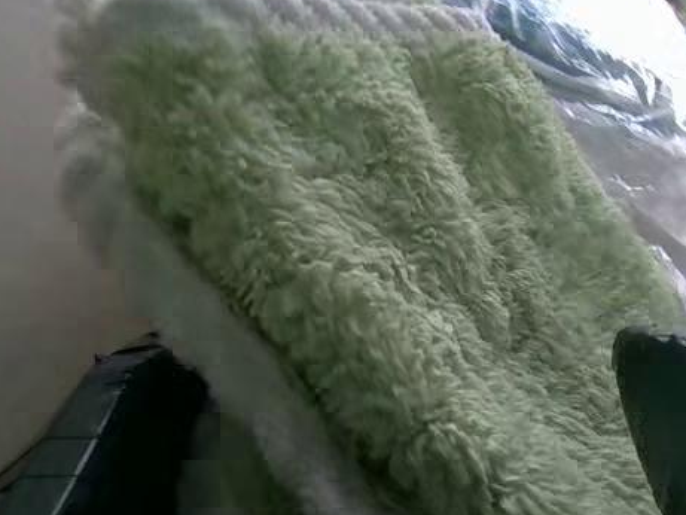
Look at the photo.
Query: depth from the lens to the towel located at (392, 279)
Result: It's 0.081 metres away.
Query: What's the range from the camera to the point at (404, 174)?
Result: 0.098 metres from the camera.
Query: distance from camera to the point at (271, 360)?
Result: Looks like 0.070 metres.
